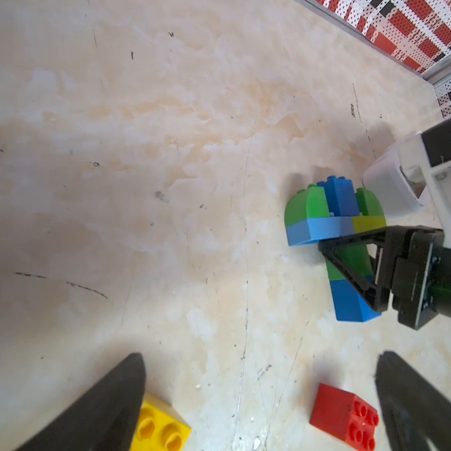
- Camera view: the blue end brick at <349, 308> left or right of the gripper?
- right
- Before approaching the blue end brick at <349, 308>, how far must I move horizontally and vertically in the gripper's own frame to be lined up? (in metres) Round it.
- 0.09 m right and 0.10 m down
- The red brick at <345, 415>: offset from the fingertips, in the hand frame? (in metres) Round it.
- 0.07 m right, 0.13 m down and 0.05 m forward
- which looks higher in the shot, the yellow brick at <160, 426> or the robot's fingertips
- the robot's fingertips
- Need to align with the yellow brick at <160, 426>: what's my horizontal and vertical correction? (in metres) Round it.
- 0.05 m left and 0.05 m down
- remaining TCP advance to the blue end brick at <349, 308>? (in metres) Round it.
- about 0.13 m
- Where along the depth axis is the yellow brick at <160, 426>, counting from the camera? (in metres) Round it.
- about 0.13 m
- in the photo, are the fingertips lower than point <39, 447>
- no
